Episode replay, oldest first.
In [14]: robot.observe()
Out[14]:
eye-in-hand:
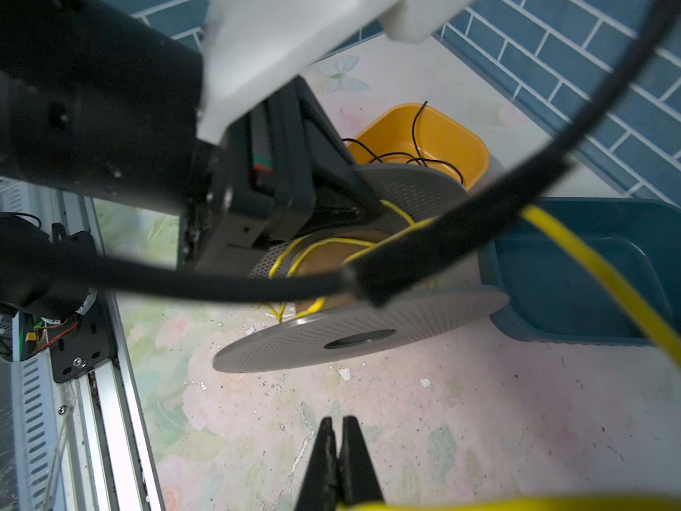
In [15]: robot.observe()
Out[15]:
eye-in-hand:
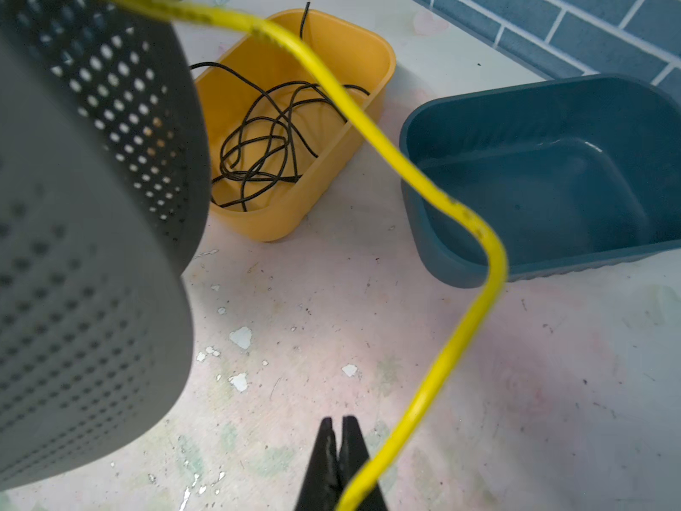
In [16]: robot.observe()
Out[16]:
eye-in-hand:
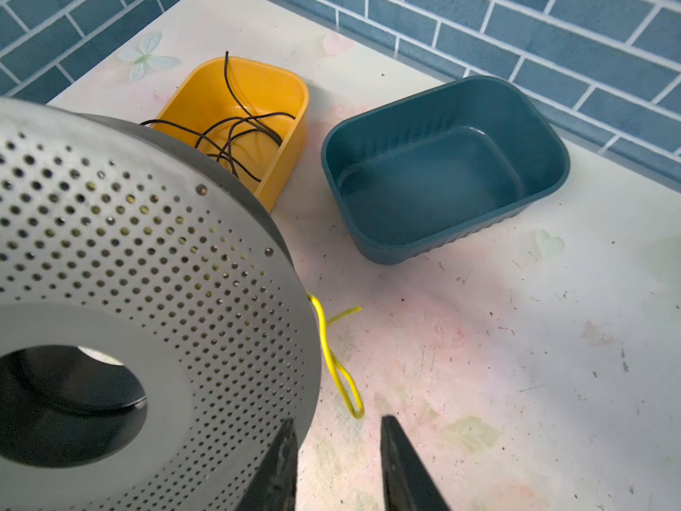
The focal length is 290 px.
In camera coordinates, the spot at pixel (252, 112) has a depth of 43 centimetres.
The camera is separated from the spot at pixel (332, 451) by 27 centimetres.
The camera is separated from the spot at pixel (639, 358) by 29 centimetres.
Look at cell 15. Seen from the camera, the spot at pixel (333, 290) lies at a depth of 27 centimetres.
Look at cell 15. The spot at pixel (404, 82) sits 38 centimetres from the camera.
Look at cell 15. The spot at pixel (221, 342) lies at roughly 25 centimetres from the camera.
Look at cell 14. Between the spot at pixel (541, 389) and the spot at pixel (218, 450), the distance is 37 centimetres.
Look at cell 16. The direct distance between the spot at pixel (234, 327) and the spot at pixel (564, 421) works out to 32 centimetres.
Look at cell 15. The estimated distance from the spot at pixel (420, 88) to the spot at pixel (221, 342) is 36 centimetres.
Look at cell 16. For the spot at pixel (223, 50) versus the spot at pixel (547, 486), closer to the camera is the spot at pixel (547, 486).
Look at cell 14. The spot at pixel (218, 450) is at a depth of 31 centimetres.
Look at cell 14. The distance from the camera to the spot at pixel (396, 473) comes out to 30 centimetres.
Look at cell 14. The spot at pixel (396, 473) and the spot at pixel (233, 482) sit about 17 centimetres from each other.
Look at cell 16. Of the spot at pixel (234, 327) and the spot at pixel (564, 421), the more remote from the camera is the spot at pixel (564, 421).
